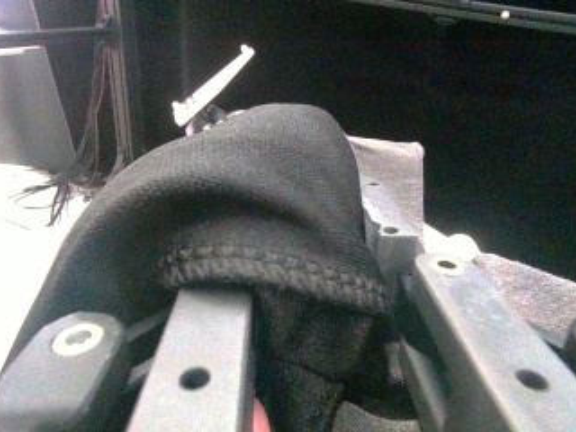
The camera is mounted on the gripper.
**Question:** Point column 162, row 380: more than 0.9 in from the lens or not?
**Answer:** Yes

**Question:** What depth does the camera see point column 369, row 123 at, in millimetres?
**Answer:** 1210 mm

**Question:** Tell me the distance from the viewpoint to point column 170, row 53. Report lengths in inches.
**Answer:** 55 in

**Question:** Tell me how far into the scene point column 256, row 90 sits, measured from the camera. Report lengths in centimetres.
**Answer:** 132 cm

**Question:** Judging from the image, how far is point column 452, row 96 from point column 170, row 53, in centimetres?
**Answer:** 96 cm

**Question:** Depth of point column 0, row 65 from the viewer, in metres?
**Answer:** 1.56 m

